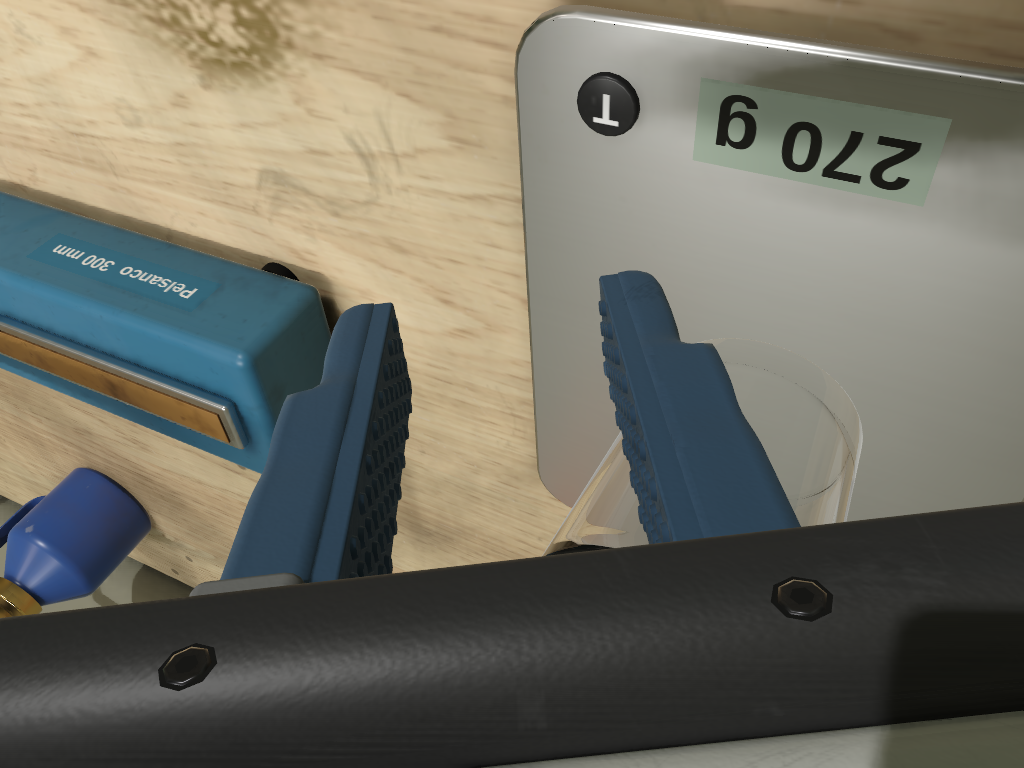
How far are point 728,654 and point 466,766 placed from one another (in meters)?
0.021

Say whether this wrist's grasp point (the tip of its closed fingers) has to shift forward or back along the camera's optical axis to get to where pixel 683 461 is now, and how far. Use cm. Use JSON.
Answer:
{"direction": "back", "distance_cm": 5.7}

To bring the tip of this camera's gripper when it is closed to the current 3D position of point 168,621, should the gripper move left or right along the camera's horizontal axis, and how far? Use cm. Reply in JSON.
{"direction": "left", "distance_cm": 2.8}

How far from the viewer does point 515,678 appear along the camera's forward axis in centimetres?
6.7

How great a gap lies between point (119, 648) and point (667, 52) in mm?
197

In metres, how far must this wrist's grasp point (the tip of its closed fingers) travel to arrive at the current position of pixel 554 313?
0.144

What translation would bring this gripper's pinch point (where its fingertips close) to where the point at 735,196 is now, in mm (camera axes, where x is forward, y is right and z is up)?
(78, 64, 43)

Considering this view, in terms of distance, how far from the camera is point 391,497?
0.436 ft

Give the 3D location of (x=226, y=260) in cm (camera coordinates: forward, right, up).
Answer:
(39.2, -12.8, 5.6)

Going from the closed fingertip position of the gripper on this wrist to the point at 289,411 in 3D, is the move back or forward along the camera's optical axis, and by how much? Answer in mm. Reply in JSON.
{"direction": "back", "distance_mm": 35}

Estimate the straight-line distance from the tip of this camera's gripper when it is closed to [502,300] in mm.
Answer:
178

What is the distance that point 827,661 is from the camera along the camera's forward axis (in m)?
0.065

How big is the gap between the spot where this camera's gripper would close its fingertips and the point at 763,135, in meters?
0.106

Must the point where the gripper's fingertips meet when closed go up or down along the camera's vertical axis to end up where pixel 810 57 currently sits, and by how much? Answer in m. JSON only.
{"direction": "up", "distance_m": 0.068}

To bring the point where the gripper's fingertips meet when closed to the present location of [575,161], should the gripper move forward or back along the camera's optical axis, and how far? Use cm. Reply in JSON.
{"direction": "forward", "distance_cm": 9.5}

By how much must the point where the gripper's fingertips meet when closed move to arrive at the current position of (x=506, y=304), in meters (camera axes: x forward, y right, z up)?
(0.177, 0.000, 0.022)

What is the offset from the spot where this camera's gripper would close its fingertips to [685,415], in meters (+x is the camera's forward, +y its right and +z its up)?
(-0.048, 0.025, -0.013)

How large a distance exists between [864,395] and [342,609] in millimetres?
228

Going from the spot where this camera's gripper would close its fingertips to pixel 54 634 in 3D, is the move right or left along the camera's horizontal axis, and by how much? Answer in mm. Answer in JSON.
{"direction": "left", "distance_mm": 39}

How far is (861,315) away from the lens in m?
0.249
